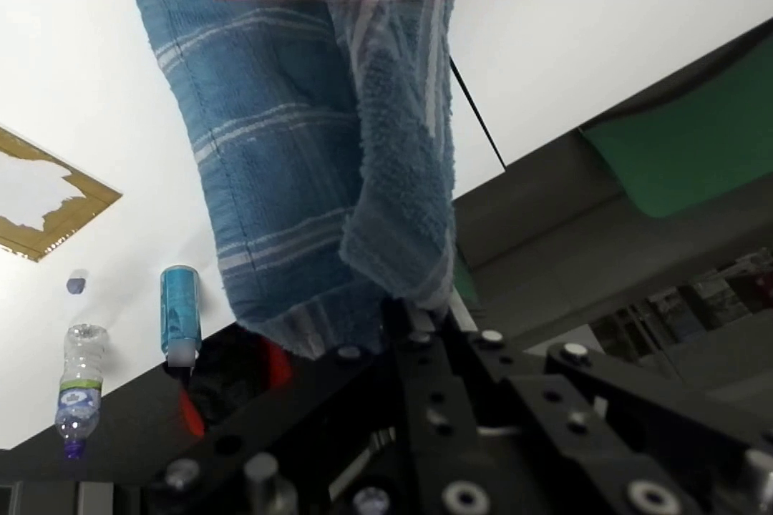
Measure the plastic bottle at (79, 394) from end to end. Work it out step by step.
True size: about 24.9 cm
Edges: (72, 458), (88, 324)
Apparent size = sqrt((88 - 72)^2 + (458 - 324)^2) = 135 px
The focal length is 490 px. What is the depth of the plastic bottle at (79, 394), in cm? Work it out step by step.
Distance from the camera = focal length * true size / apparent size = 490 * 24.9 / 135 = 90.4 cm
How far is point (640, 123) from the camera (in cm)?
112.9
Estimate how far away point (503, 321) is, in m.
1.752
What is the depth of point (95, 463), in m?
3.838
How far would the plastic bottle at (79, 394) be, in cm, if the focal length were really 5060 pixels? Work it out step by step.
Distance from the camera = focal length * true size / apparent size = 5060 * 24.9 / 135 = 933.3 cm
